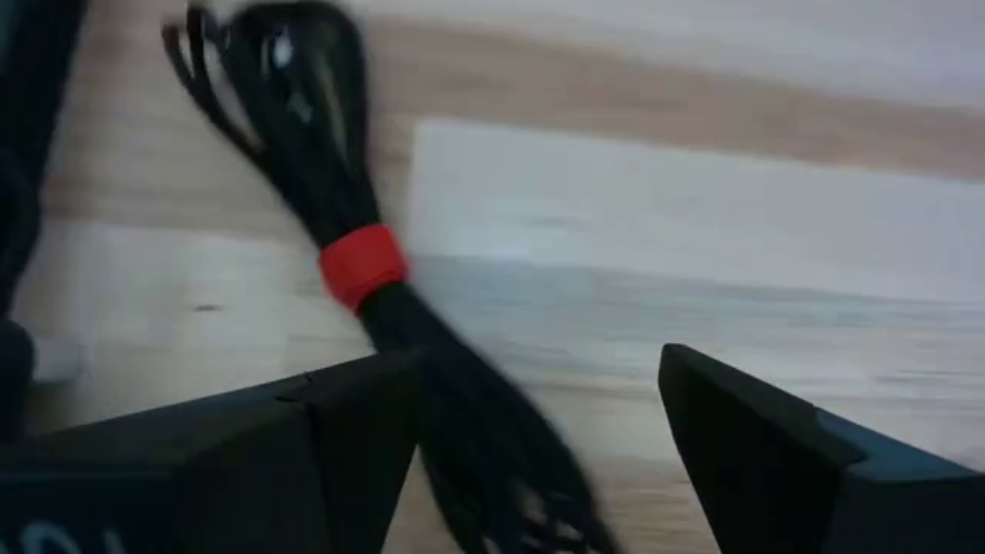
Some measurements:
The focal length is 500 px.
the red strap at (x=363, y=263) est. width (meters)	0.022
